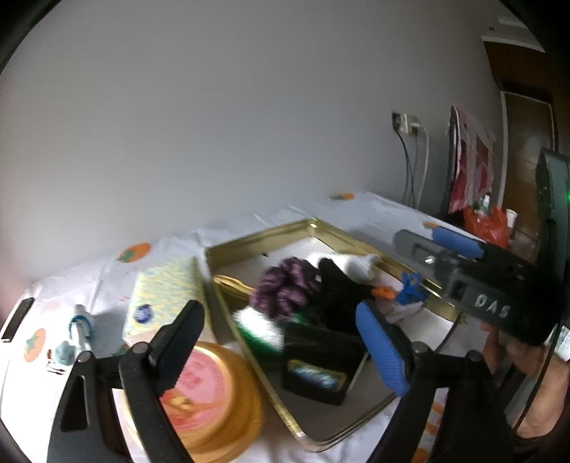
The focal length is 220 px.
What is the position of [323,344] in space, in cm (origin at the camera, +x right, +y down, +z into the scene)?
(2.3, 6.7, 11.8)

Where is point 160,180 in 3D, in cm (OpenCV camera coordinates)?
(-30.0, -12.8, 45.7)

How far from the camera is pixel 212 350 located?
150 mm

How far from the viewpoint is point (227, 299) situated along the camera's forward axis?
236 mm

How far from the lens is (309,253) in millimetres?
362

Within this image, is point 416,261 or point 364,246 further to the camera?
point 364,246

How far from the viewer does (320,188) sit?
0.663 meters

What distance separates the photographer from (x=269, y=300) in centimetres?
17.0

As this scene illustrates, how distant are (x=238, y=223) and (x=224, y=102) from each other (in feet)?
1.022

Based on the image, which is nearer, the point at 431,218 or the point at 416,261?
the point at 416,261

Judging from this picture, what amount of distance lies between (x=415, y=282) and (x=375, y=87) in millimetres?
737

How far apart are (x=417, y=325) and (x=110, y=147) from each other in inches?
26.13

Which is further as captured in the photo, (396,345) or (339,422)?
(339,422)

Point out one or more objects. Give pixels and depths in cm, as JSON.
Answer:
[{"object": "blue yarn bow", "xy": [411, 286], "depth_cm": 20.4}, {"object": "black fuzzy cloth", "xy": [339, 286], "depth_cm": 20.6}, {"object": "white rolled sock", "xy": [361, 262], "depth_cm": 25.0}, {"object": "purple scrunchie", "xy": [286, 289], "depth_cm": 17.4}, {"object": "pink lid", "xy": [203, 389], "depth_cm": 11.8}, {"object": "table", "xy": [375, 210], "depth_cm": 55.5}]

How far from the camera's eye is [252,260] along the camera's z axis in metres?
0.358

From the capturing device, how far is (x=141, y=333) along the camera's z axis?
0.169 meters

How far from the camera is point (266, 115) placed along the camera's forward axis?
514 mm

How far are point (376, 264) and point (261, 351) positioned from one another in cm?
18.6
